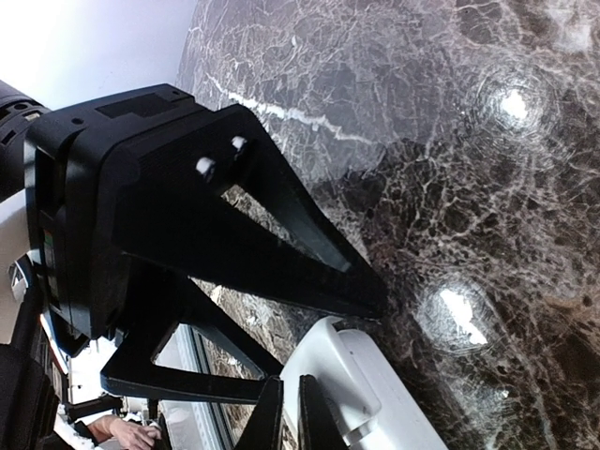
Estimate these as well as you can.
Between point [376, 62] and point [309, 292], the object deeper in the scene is point [376, 62].
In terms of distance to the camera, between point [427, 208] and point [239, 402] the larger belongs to point [239, 402].
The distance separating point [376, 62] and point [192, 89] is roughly 0.342 metres.
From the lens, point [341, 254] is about 0.094 metres away.
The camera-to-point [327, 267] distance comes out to 0.083 metres.
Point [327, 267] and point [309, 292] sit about 0.010 metres from each other.
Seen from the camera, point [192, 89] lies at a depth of 0.380 metres.
